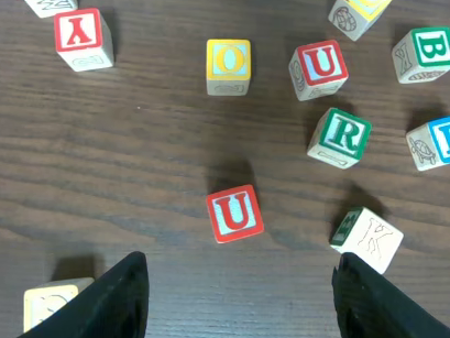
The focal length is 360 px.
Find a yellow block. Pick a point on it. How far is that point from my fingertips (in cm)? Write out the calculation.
Where the fingertips would meet: pixel (236, 273), depth ≈ 9.5 cm
Yellow block: pixel (228, 51), depth ≈ 23.9 cm
Forward = object depth − fingertip depth = 23.9 − 9.5 = 14.4 cm
Right of the fingertips ≈ -0.7 cm
Down from the fingertips ≈ -9.8 cm
Distance = √(forward² + right² + down²) = √(14.4² + (-0.7)² + (-9.8)²) = 17.4 cm
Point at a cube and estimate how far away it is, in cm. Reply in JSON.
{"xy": [366, 236], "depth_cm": 21.9}
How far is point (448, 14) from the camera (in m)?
0.290
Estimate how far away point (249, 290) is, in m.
0.238
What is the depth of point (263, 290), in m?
0.238
